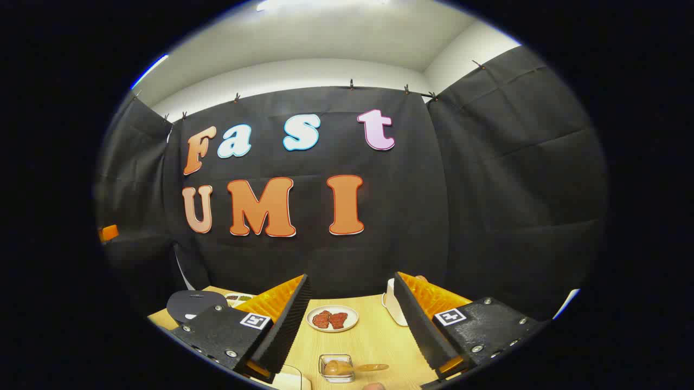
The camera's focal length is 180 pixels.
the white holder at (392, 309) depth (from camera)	500 mm
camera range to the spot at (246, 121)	769 mm
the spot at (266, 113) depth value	783 mm
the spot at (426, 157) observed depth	856 mm
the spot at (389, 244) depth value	806 mm
